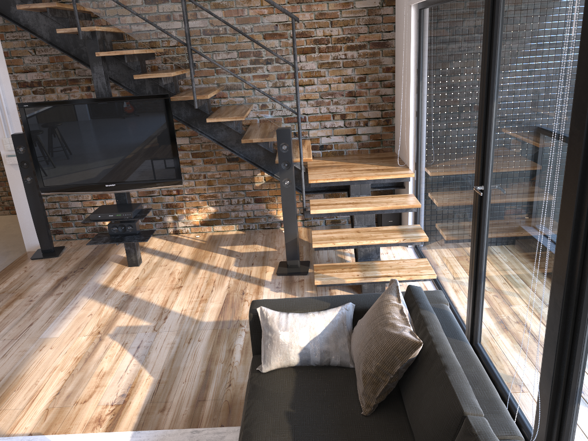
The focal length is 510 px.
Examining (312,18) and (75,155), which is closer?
(75,155)

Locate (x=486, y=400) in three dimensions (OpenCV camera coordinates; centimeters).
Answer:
(68, 61, 180)

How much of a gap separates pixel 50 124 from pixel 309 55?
92.2 inches

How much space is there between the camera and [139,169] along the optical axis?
13.7 feet

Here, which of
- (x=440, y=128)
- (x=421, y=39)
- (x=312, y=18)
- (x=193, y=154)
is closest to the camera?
(x=440, y=128)

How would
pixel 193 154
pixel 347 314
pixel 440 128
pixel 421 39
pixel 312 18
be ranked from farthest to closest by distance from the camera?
1. pixel 193 154
2. pixel 312 18
3. pixel 421 39
4. pixel 440 128
5. pixel 347 314

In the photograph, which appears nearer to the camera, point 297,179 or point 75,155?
point 75,155

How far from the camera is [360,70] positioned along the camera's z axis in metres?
4.81

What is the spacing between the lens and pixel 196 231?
5.38 meters

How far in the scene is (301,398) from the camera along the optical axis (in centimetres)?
219

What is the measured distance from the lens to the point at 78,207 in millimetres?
5301

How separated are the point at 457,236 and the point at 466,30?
1.26 meters

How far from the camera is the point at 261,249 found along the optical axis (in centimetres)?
484

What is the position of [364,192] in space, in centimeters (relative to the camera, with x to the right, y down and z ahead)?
(61, -31, 437)

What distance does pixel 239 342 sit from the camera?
3.34 meters

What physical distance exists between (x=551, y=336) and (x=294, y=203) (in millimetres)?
2426

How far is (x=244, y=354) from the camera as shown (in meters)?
3.21

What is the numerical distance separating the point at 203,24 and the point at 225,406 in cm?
270

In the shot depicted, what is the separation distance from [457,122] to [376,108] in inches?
71.8

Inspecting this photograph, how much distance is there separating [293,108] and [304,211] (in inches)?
32.4

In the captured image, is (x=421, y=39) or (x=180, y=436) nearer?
(x=180, y=436)

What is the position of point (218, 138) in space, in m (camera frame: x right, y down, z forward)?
(-0.68, -0.81, 4.58)

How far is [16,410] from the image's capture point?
2.83m
